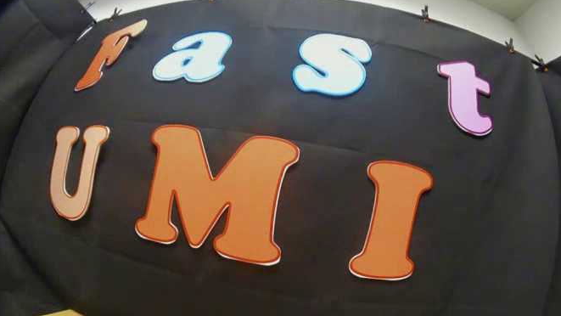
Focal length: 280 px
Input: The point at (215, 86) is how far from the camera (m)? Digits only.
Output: 0.647
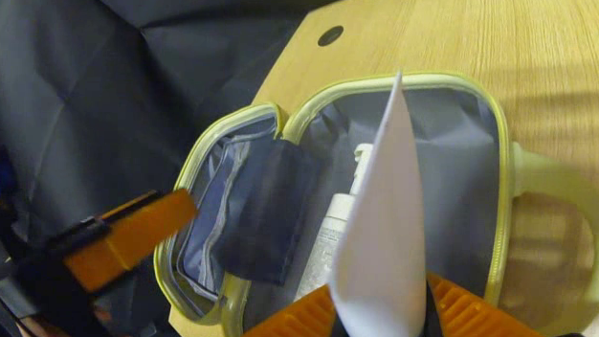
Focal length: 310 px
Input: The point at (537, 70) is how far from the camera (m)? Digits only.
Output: 0.214
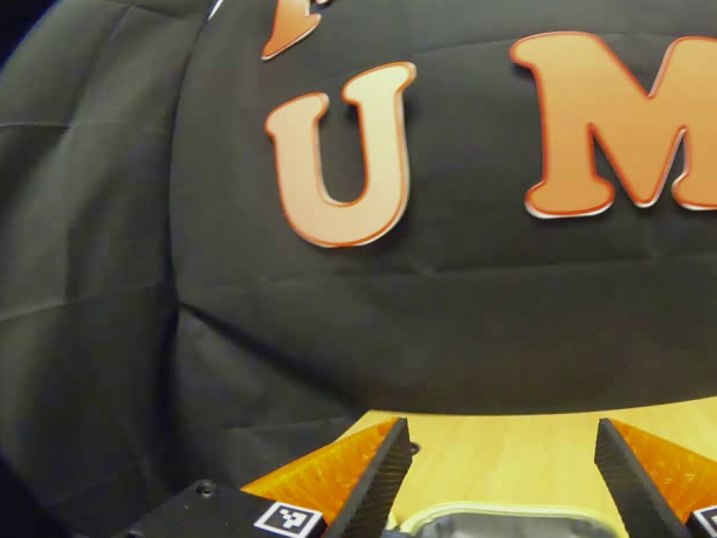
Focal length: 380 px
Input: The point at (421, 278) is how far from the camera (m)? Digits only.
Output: 0.619
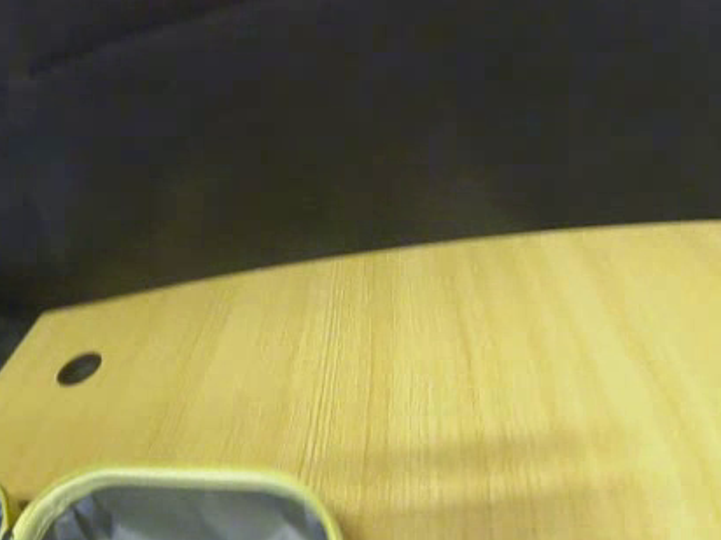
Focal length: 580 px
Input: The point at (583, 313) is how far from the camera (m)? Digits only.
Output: 0.432
